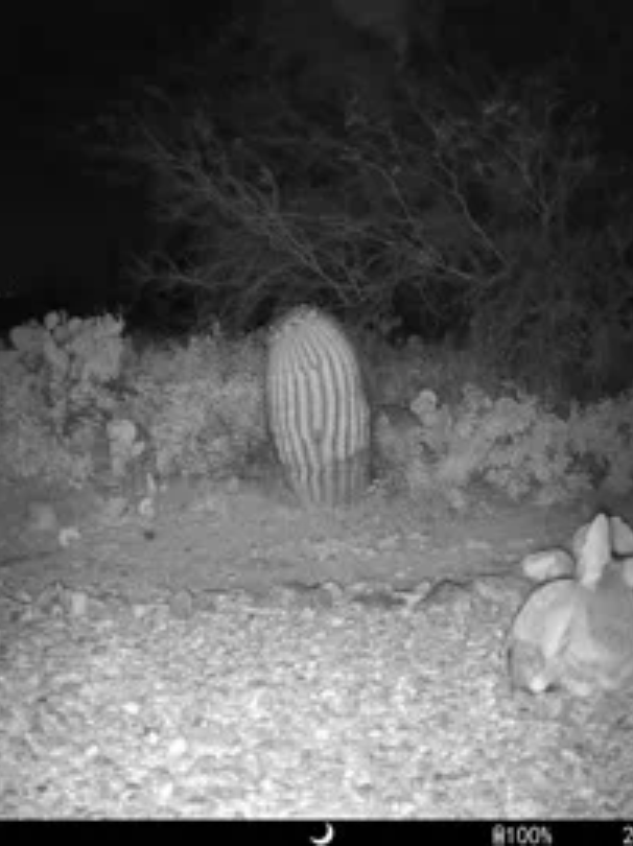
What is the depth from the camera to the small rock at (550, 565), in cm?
554.9
